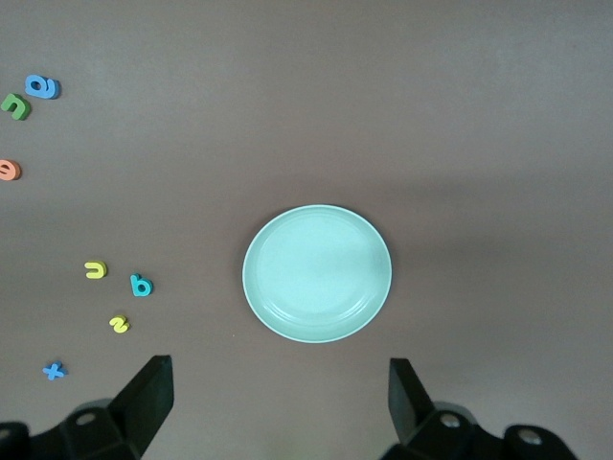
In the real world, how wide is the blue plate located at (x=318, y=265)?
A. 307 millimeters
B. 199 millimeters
B
